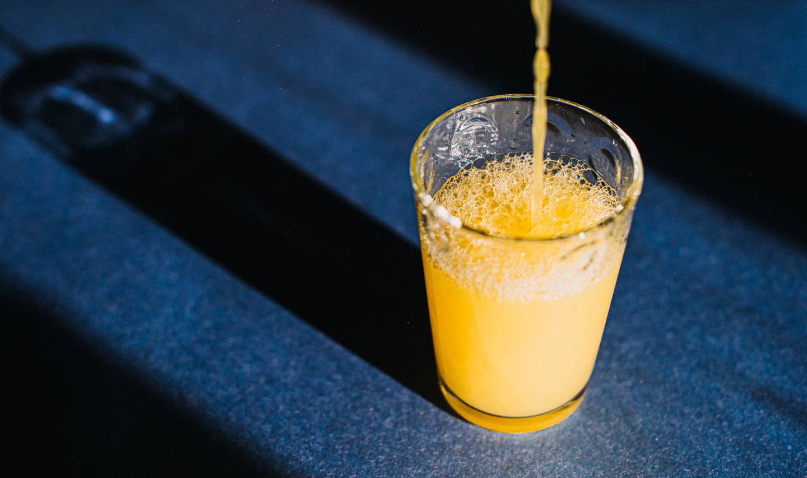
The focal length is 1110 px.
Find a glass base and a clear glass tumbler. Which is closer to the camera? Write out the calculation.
Glass base: pixel (511, 421), depth ≈ 43.2 cm
Clear glass tumbler: pixel (517, 276), depth ≈ 37.4 cm
Comparison: 37.4 < 43.2
Closer: clear glass tumbler
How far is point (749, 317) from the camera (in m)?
0.473
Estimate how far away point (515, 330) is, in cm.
39.1
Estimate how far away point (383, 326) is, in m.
0.480
